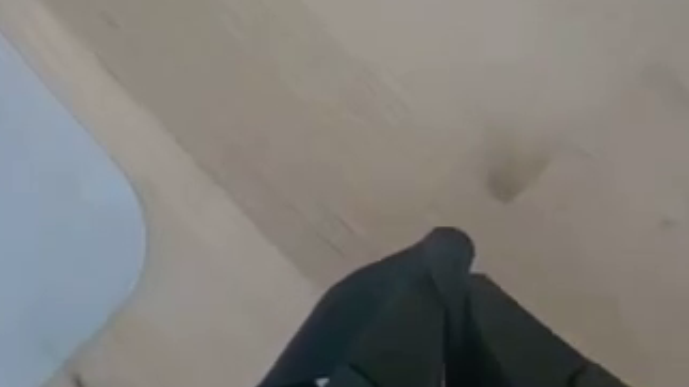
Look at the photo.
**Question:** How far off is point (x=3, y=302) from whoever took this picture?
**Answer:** The depth is 19.0 cm.

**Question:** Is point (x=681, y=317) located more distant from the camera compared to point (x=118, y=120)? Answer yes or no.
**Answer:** no

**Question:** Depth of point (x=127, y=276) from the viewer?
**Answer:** Around 18.3 cm.

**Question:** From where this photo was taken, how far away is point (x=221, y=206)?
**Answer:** 17.8 cm, roughly.

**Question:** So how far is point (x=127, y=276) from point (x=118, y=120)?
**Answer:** About 4.1 cm.

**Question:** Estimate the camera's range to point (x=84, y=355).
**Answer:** Somewhere near 18.6 cm.

